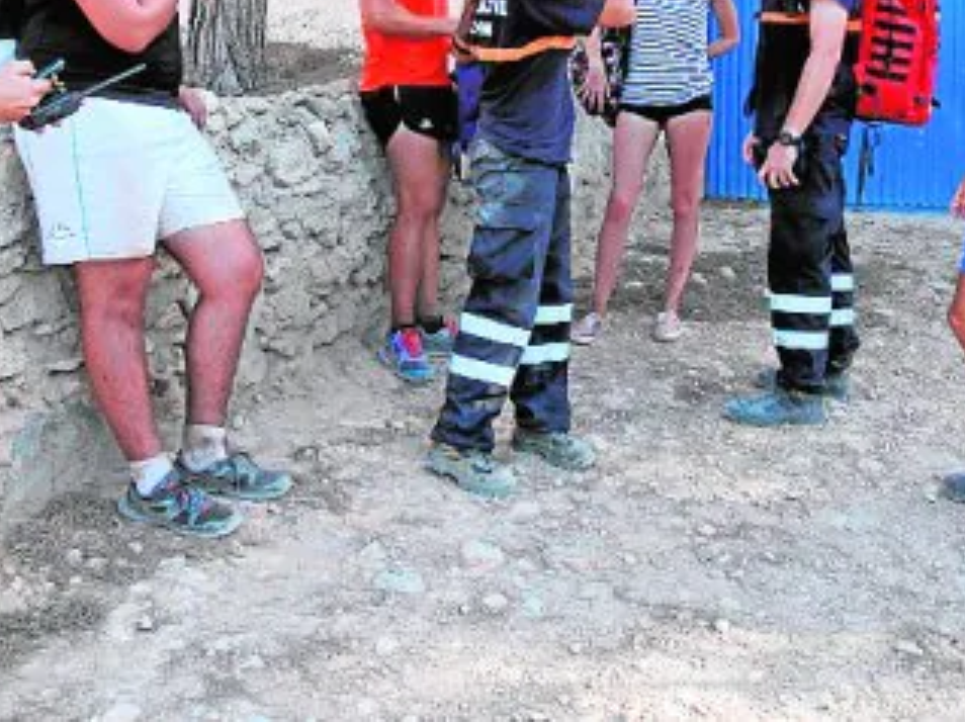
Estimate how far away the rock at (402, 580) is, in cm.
399.0
